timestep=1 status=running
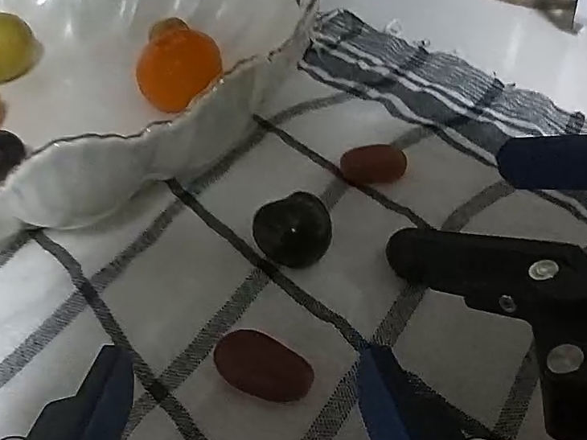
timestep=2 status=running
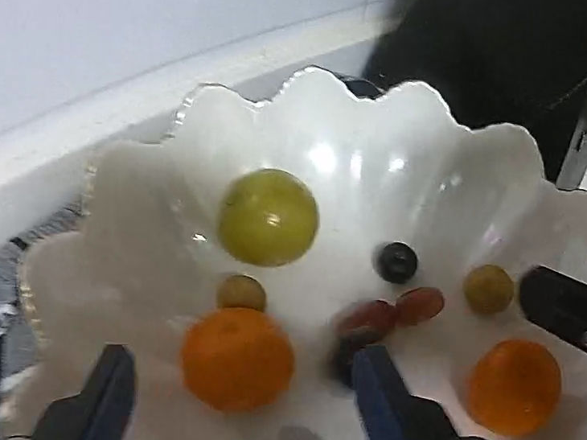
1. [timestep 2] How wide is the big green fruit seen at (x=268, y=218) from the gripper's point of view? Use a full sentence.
The estimated width of the big green fruit seen at (x=268, y=218) is 1.9 in.
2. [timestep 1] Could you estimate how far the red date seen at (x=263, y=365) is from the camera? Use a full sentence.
The depth at the red date seen at (x=263, y=365) is 5.8 in.
